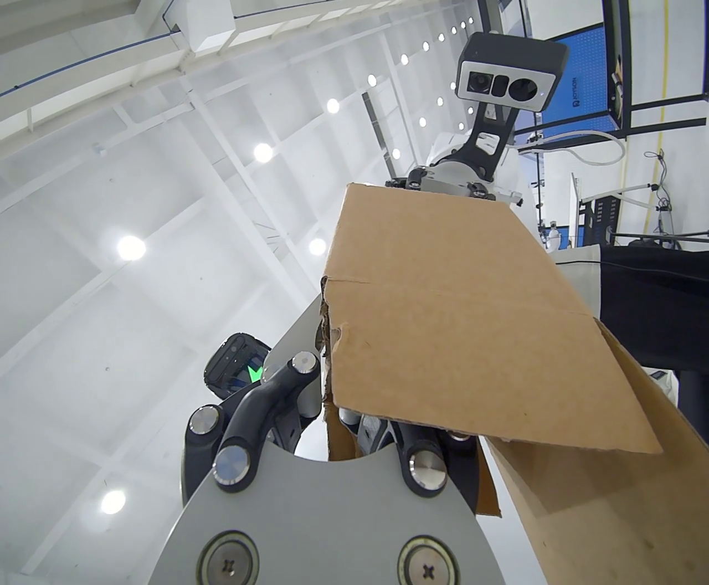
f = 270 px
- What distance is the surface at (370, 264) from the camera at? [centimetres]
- Looks like 8.8 centimetres.
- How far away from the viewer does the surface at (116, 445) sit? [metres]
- Estimated at 3.381 metres.
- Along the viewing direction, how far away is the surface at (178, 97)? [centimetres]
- Its depth is about 315.9 centimetres.
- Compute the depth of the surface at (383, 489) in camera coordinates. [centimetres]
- Estimated at 5.4 centimetres.
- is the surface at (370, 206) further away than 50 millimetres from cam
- Yes.
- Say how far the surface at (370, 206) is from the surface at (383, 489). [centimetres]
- Somewhere around 9.9 centimetres.
